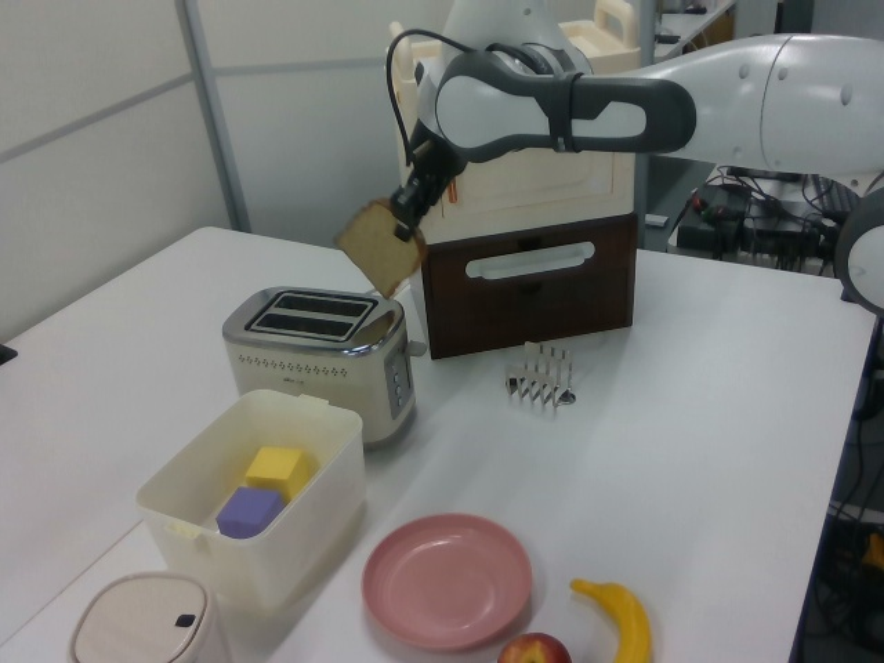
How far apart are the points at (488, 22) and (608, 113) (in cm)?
20.3
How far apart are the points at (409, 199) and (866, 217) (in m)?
0.528
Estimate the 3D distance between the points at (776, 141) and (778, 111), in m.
0.024
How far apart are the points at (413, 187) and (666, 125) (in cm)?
37.4
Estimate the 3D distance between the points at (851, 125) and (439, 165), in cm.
46.4
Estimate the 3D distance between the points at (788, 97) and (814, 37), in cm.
5.8
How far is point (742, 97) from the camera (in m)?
0.671
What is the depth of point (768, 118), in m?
0.659
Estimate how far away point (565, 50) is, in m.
0.842
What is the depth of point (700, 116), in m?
0.686
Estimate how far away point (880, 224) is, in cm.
59.1
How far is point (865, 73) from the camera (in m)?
0.617
